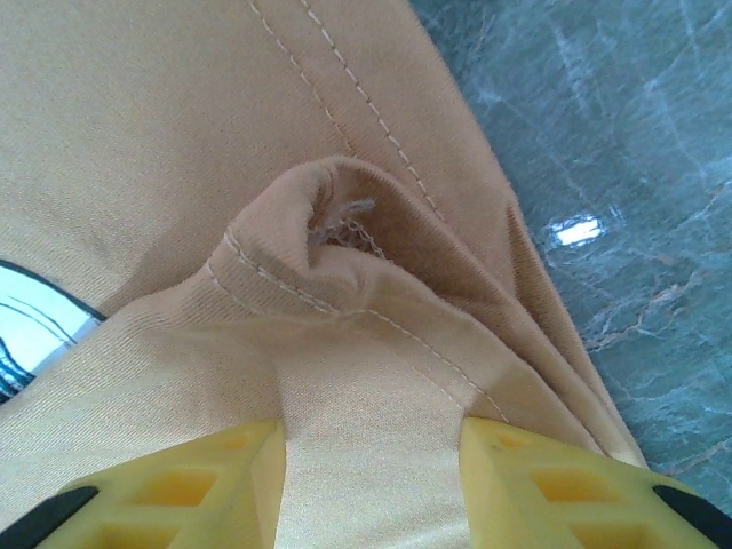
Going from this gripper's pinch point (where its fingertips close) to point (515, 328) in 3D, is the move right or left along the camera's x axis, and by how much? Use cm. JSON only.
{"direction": "right", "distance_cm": 2.6}

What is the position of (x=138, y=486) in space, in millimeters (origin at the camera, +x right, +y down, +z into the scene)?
(-34, 32, 65)

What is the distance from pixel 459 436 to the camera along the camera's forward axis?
9.3 cm

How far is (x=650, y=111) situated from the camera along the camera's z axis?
68 millimetres

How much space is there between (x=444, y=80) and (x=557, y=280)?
0.042 meters

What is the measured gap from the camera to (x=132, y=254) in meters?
0.083

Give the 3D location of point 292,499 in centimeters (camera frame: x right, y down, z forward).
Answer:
(-1.9, 5.5, 10.7)

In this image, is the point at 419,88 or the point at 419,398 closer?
the point at 419,88

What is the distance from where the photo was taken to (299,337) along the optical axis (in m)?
0.082

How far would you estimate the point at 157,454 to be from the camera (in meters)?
0.073

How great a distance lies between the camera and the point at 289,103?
0.229 feet

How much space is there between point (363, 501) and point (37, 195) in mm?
94

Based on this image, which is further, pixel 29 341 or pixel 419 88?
pixel 29 341

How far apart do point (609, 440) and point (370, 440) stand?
49 mm

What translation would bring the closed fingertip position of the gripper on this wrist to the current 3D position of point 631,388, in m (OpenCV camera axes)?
(0.055, -0.010, 0.001)

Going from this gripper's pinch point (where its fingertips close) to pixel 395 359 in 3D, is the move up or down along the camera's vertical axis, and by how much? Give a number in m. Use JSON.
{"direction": "up", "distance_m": 0.019}

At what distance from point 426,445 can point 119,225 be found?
0.244 feet

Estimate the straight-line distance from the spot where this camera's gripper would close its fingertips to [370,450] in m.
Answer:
0.005

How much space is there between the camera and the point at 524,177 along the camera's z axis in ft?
0.243

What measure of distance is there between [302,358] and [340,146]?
39 millimetres

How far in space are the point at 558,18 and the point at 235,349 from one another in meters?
0.076

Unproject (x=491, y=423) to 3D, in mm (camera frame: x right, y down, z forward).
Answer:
(23, 29, 85)

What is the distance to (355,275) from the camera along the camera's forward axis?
0.072 meters

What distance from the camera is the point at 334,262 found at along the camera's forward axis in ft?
0.235
